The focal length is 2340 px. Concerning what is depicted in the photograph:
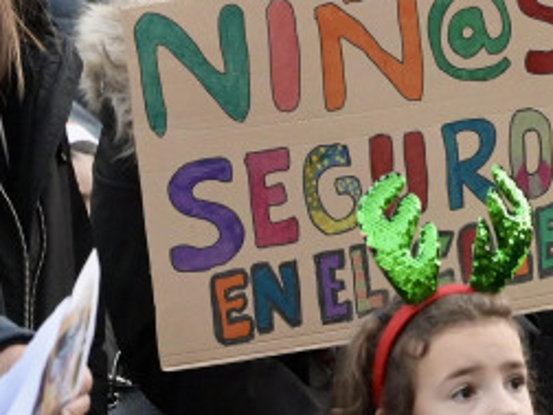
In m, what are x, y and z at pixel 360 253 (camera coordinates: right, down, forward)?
(0.13, 0.07, 3.66)

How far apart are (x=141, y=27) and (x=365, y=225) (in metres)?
0.45

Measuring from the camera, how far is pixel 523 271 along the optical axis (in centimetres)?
370

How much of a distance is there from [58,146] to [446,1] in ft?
2.14

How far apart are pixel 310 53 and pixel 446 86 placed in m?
0.23

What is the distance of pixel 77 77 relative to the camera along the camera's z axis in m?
3.75

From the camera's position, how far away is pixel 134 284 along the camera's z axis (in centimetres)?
371

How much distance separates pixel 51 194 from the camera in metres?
3.65

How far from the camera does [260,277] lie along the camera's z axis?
3.59 m

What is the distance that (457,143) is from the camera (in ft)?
12.1

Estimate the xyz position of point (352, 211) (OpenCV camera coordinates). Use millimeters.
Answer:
(118, 7, 3633)

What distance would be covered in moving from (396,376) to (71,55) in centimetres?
76

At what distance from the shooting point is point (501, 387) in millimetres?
3456

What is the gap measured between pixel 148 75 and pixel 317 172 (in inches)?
12.2

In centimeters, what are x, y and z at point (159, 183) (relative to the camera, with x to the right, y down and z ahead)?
(-18, -4, 353)

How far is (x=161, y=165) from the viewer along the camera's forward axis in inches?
139

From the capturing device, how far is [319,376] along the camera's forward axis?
3849mm

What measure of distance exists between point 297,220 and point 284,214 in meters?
0.02
